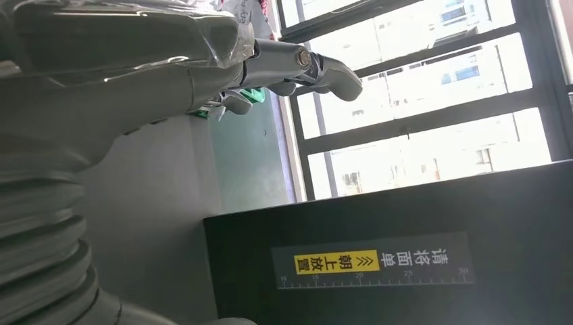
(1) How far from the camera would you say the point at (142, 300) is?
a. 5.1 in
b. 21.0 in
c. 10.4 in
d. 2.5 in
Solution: c
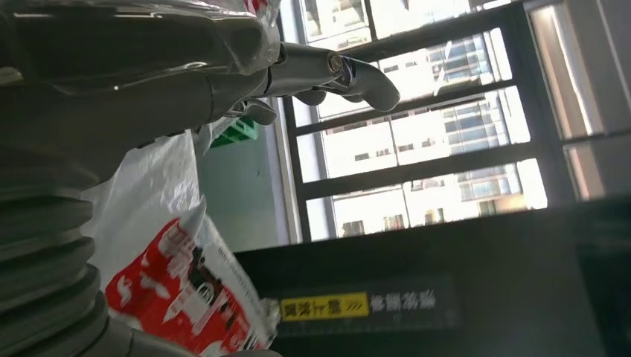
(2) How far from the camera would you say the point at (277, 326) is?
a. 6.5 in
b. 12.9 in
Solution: b
